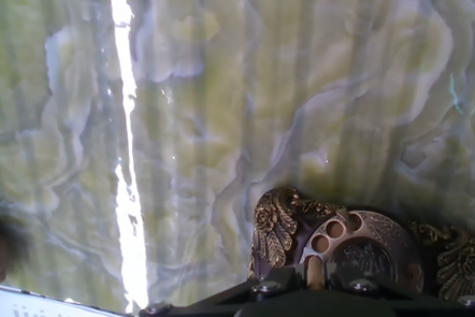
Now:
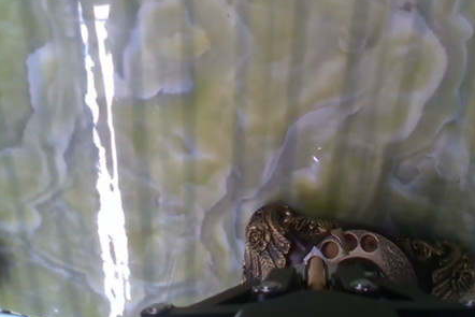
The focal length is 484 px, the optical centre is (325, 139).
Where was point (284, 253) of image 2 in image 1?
[290, 233]
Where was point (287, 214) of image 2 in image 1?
[295, 197]
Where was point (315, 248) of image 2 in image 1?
[320, 228]
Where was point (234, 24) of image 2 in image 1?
[243, 7]
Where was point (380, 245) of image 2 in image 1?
[386, 226]
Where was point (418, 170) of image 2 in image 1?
[425, 154]
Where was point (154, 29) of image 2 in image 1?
[166, 13]
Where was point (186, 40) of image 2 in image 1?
[197, 23]
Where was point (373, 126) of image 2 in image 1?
[379, 109]
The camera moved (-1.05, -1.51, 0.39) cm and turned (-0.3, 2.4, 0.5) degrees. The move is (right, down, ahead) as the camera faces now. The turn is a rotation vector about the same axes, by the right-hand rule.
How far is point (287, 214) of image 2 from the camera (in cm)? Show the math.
Match in image 1: (295, 197)
Lens distortion: small
With the camera's turn undone = (295, 197) rotated by (0.3, -2.4, -0.5) degrees = (275, 195)
Disparity in y = 195 - 214 = -19 px
Pixels from centre = 195 - 139 = 56 px
Depth = (focal length * move down - pixels from centre * move ahead) / disparity = (484 * (-1.51) - 56 * 0.39) / (-19) = (-730.84 - 21.84) / (-19) = -752.68 / (-19) = 39.6 cm
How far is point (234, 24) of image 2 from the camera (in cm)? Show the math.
Match in image 1: (243, 7)
Lens distortion: small
With the camera's turn undone = (243, 7) rotated by (0.3, -2.4, -0.5) degrees = (221, 4)
Disparity in y = 4 - 24 = -20 px
Pixels from centre = 4 - 139 = -135 px
Depth = (focal length * move down - pixels from centre * move ahead) / disparity = (484 * (-1.51) - (-135) * 0.39) / (-20) = (-730.84 - (-52.65)) / (-20) = -678.19 / (-20) = 33.9 cm
